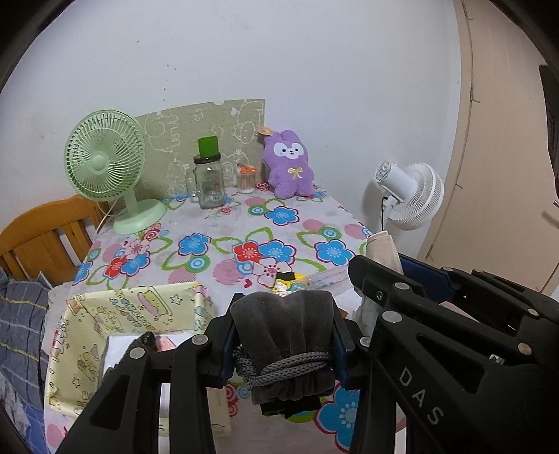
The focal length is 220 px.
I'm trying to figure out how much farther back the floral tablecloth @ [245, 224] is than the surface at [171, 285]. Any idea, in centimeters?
27.9 cm

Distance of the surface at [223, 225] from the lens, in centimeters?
48.5 cm

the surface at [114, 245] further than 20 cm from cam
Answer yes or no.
yes

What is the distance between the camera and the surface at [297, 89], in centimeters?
55.1 cm

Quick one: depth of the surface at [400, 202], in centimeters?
72.9 cm

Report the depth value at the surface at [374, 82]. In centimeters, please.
58.3 cm

